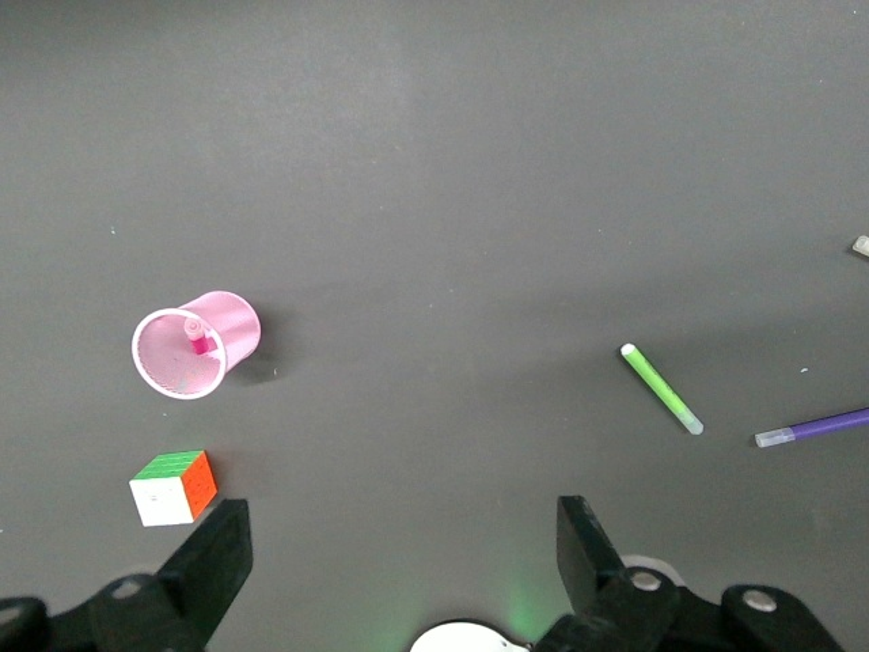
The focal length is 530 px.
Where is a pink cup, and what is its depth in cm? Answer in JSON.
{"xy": [185, 370], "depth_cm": 53.4}
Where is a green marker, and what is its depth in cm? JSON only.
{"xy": [632, 353], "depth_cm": 55.1}
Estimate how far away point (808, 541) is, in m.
0.610
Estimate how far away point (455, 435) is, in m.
0.602
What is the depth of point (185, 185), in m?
0.539
